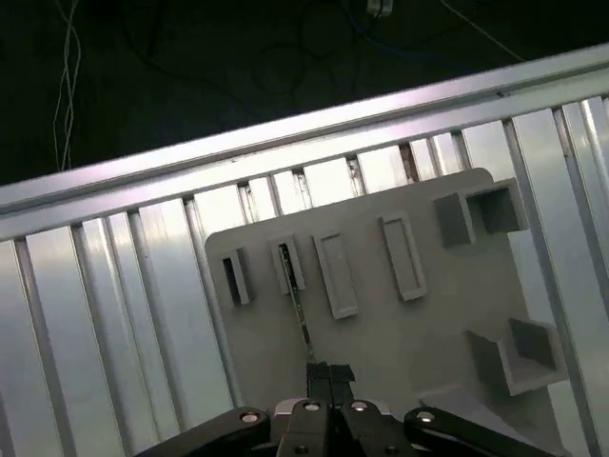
Is the gap between the camera and the fixture plate near (381, 353) smaller than 0.2 m? Return a boolean.
Answer:
false
Compute the depth of the point at (62, 89) in camera coordinates.
Answer:
1.092 m
What's the length of the vector from the point at (206, 133) to the fixture plate near (381, 353)?
Answer:
0.977 m
Tell me the distance from the viewpoint to the point at (114, 174).
Answer:
0.261 m
distance camera the point at (206, 133)
Answer:
1.096 m
Straight-line distance, the point at (114, 174) to the point at (349, 166)?
Answer:
0.165 m
i need the depth for the point at (585, 387)
Answer:
0.270 m
